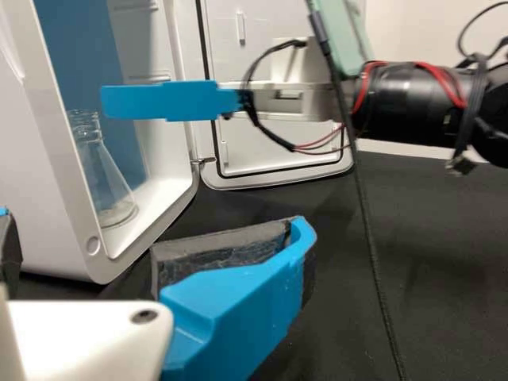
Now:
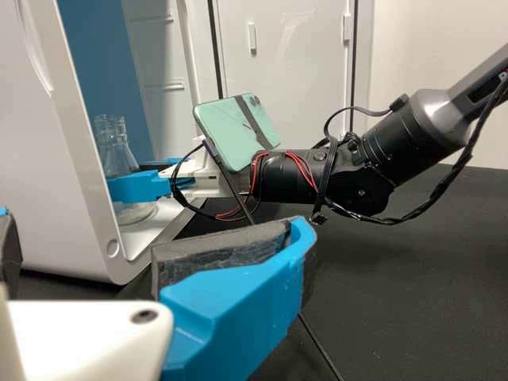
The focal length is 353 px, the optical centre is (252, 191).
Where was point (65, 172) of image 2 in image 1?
[40, 165]
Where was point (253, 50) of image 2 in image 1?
[242, 41]
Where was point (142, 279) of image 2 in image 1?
[125, 278]
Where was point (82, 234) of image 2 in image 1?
[60, 231]
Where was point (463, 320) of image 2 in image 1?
[457, 317]
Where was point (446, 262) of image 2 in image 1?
[439, 258]
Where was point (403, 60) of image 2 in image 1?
[395, 53]
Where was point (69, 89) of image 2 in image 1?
[42, 76]
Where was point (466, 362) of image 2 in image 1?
[461, 361]
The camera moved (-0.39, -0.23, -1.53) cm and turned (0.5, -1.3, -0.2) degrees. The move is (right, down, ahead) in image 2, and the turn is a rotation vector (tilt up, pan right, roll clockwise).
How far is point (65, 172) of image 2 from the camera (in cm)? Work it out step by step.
In image 1: (40, 165)
Lens distortion: small
Without the rotation = (40, 165) rotated by (-0.5, 1.3, 0.2) degrees = (51, 168)
Shift in x = 51 − 65 = -14 px
Pixels from centre = 51 − 252 = -201 px
Depth = (focal length × move right − pixels from centre × move ahead) ÷ shift = (353 × (-0.39) − (-201) × (-1.53)) ÷ (-14) = (-137.67 − 307.53) ÷ (-14) = -445.2 ÷ (-14) = 31.8 cm
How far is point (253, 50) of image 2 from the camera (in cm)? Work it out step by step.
In image 1: (242, 41)
Lens distortion: small
Without the rotation = (242, 41) rotated by (-0.5, 1.3, 0.2) degrees = (251, 45)
Shift in y = 45 − 50 = -5 px, too small to triangulate
Estimated depth ≈ 51.8 cm
